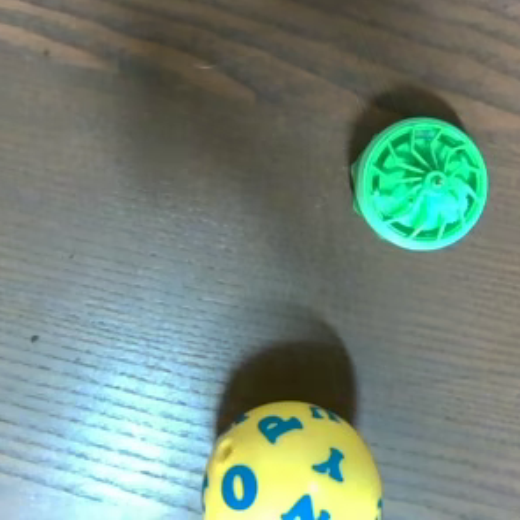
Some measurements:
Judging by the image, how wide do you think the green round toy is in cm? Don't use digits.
five centimetres
